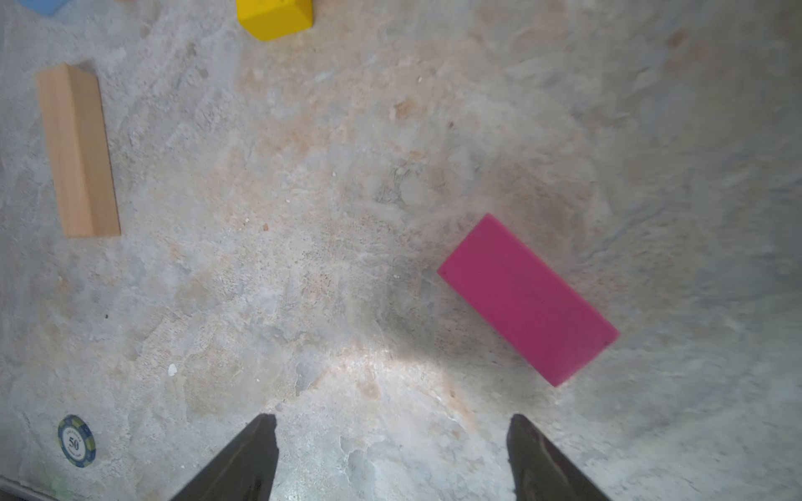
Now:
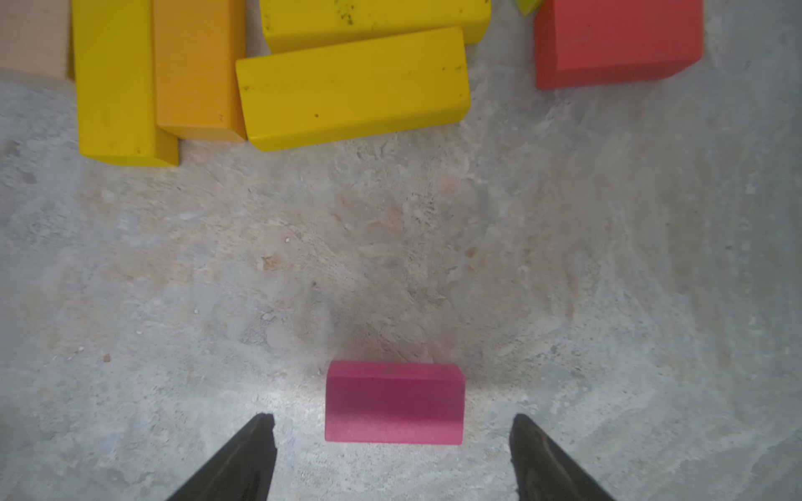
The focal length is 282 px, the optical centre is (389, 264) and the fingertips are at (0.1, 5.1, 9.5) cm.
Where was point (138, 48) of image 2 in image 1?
out of view
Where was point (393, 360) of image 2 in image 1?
[551, 208]
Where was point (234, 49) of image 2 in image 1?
out of view
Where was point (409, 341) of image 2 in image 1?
[574, 181]
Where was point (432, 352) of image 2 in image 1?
[606, 192]
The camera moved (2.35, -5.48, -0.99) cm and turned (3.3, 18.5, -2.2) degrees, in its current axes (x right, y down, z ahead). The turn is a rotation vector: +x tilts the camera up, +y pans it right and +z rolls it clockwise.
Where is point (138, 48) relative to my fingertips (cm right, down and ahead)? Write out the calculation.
Match in image 1: out of view, so can't triangulate
Depth by eye ≈ 10.8 cm
Right of the camera ≈ -9.6 cm
Down from the camera ≈ -7.8 cm
From the fingertips = (right, down, depth) - fingertips = (-9.6, -7.8, 10.8) - (0.1, 5.1, 9.5) = (-9.7, -12.9, 1.3) cm
Would closing now pinch that exact spot? no
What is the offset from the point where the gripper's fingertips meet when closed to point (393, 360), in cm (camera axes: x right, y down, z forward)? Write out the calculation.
Match in image 1: (551, 208)
Lens distortion: small
Corrected for the turn = (551, 208) rotated by (-3.3, -18.5, 2.2) degrees = (446, 234)
Parallax in y = 234 - 360 = -126 px
Pixels from centre = 234 - 264 = -30 px
Depth = (focal length · move down - pixels from centre · move ahead) / parallax = (282 · (-5.48) - (-30) · (-0.99)) / (-126) = (-1545.36 - 29.7) / (-126) = -1575.06 / (-126) = 12.5 cm
Right of the camera ≈ 0.2 cm
Down from the camera ≈ 4.0 cm
From the fingertips = (right, down, depth) - fingertips = (0.2, 4.0, 12.5) - (0.1, 5.1, 9.5) = (0.1, -1.1, 3.0) cm
Would closing now pinch that exact spot? no
